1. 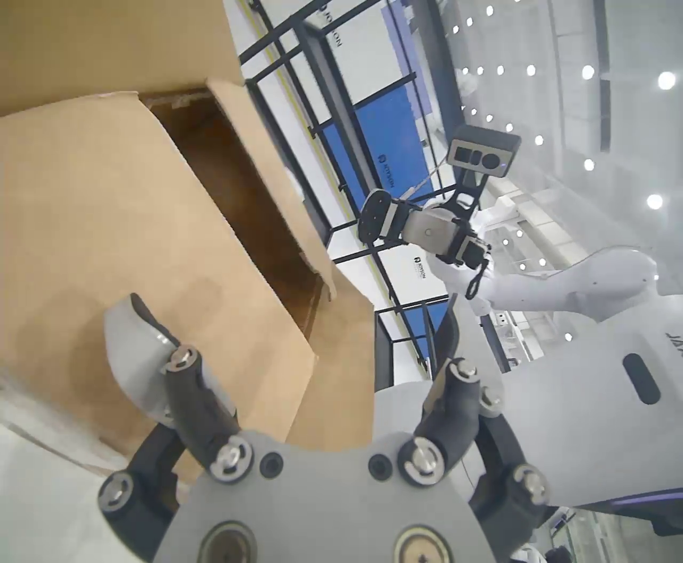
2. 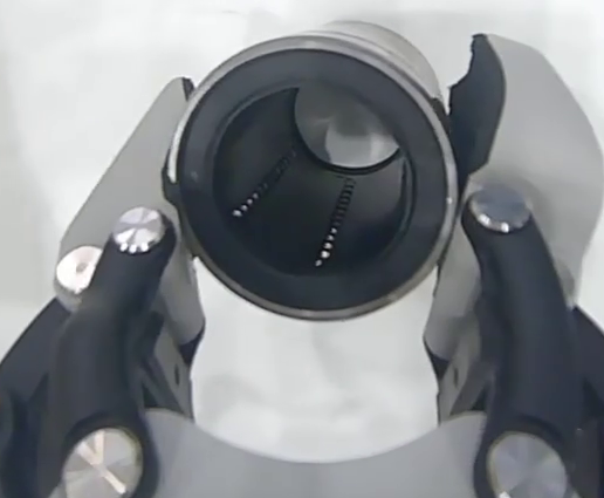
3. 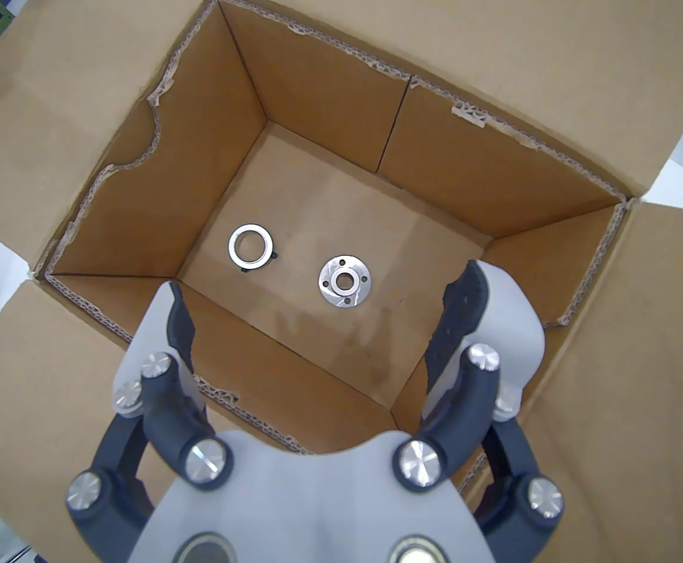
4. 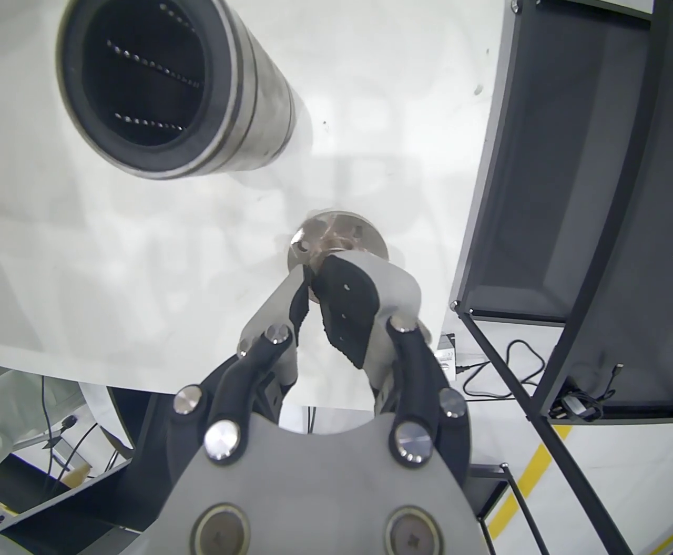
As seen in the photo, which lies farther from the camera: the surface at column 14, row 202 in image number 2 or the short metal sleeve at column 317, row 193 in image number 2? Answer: The surface at column 14, row 202 in image number 2.
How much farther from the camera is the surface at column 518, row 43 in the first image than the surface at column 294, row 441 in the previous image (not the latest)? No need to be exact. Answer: 3881 millimeters.
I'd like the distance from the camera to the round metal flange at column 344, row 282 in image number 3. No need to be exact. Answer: 315 millimeters.
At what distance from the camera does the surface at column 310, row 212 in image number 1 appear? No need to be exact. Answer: 1310 millimeters.
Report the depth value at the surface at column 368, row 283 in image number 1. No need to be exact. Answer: 3176 millimeters.
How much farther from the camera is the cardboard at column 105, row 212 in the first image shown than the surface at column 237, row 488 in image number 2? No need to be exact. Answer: 46 millimeters.
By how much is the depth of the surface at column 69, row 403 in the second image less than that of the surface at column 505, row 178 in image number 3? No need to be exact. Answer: 134 millimeters.
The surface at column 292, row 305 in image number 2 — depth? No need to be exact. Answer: 98 millimeters.
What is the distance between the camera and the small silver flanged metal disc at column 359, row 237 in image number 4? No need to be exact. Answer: 133 millimeters.
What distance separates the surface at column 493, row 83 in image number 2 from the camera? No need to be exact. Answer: 97 millimeters.
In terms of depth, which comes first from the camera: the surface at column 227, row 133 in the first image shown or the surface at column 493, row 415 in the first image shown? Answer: The surface at column 493, row 415 in the first image shown.
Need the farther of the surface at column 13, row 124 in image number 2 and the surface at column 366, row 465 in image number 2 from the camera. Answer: The surface at column 13, row 124 in image number 2.
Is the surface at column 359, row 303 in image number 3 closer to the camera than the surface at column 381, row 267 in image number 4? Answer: Nope.
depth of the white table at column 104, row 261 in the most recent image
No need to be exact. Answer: 159 millimeters.
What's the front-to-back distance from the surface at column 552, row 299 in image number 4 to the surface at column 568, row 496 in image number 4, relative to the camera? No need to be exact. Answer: 327 millimeters.
